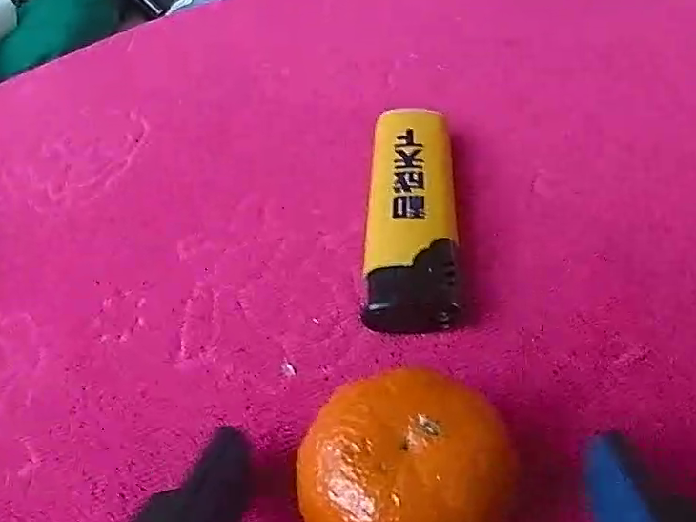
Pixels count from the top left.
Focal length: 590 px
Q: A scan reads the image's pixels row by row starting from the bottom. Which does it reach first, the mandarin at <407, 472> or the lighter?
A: the mandarin
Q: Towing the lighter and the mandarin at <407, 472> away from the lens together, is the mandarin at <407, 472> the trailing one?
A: yes
